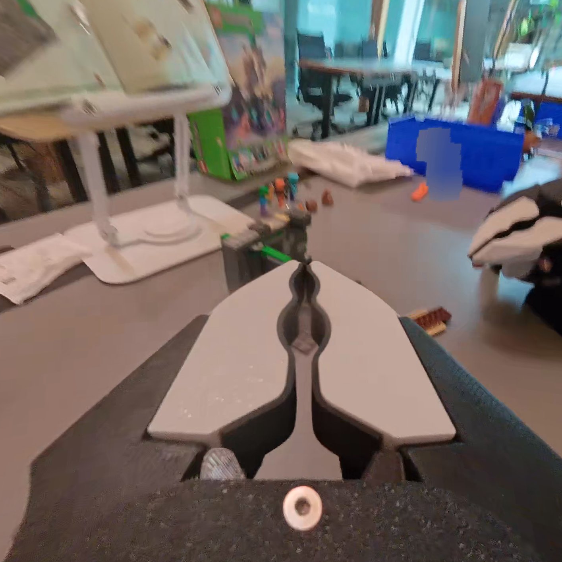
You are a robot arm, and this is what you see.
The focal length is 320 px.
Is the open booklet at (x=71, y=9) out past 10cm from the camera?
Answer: Yes
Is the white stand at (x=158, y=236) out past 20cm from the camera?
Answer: Yes
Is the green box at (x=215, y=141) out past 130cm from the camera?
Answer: No
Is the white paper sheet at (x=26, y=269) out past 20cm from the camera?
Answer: Yes
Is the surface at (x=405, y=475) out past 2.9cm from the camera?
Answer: Yes
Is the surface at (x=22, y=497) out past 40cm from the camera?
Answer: No
